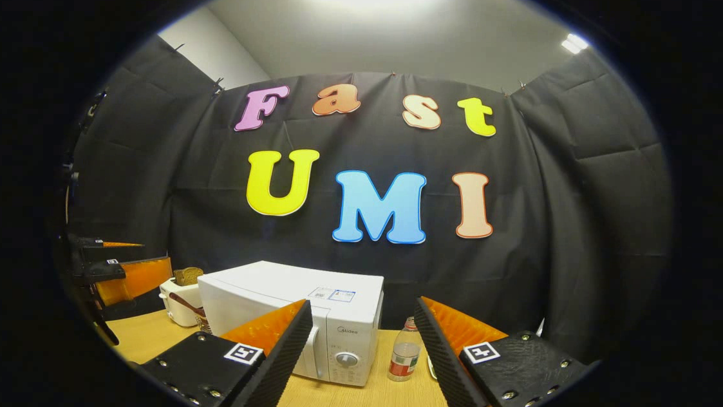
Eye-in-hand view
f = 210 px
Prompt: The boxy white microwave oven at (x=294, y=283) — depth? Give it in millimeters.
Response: It's roughly 415 mm from the lens.

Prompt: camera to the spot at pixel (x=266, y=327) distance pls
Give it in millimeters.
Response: Maybe 92 mm.

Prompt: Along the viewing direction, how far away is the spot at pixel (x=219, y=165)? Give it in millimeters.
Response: The spot at pixel (x=219, y=165) sits about 870 mm away.

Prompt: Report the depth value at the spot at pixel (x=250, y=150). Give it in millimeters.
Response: The depth is 885 mm.

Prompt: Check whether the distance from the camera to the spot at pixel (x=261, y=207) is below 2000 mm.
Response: yes

